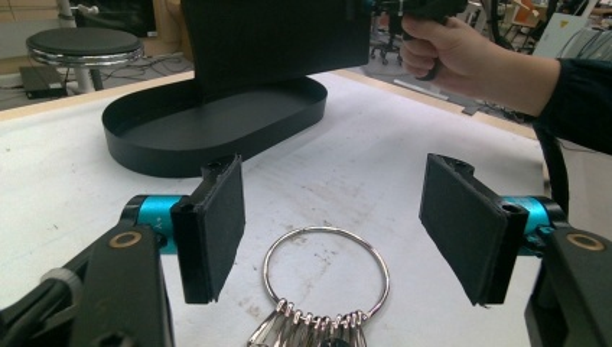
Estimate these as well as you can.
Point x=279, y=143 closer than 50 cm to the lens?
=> yes
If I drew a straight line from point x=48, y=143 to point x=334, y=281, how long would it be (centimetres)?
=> roughly 30.5 cm
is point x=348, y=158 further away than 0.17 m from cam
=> yes
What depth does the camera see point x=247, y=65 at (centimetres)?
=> The depth is 31.5 cm.
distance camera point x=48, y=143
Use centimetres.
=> It's 30.5 cm away.
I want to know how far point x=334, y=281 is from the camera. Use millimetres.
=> Depth: 216 mm.
